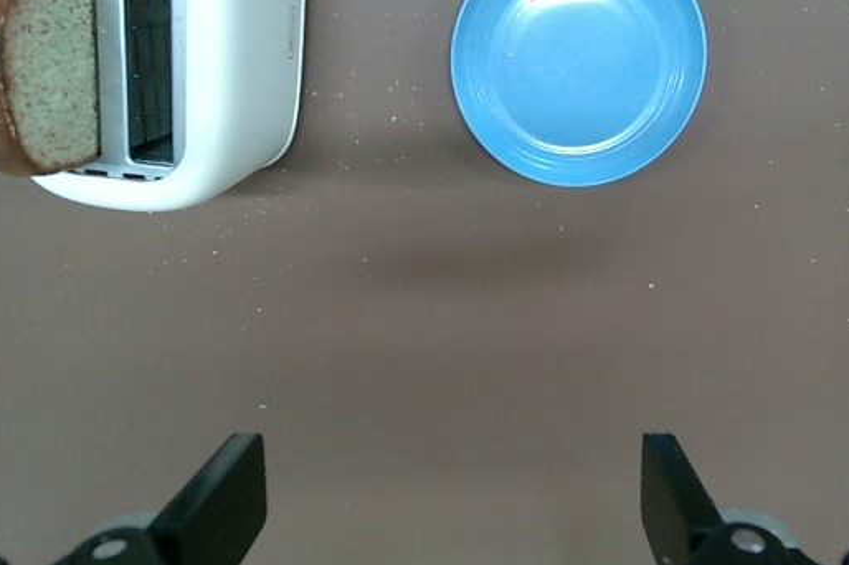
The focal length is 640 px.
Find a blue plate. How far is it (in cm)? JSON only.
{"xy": [580, 48], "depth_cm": 50.9}
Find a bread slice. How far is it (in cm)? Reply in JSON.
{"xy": [30, 58], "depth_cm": 30.4}
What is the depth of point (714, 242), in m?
0.57
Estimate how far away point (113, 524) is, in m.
0.64
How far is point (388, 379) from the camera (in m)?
0.60
